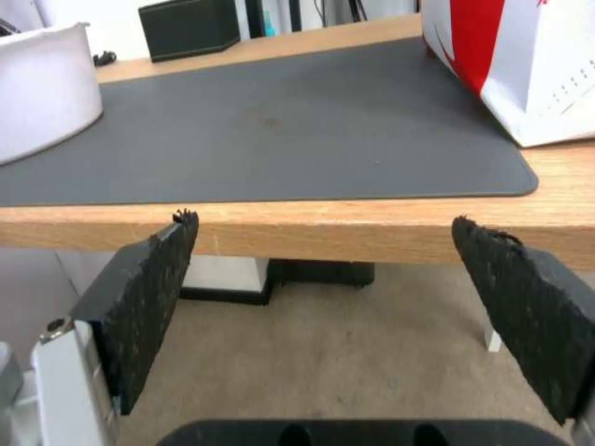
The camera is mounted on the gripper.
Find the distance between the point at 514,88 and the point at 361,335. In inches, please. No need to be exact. 38
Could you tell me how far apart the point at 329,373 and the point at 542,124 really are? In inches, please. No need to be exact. 36
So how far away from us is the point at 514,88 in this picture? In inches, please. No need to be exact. 8
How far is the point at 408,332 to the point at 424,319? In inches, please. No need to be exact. 3
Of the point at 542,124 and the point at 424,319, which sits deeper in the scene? point at 424,319
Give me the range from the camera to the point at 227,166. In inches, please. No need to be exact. 11
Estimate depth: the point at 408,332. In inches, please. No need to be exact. 42
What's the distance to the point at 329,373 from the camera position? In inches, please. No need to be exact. 40
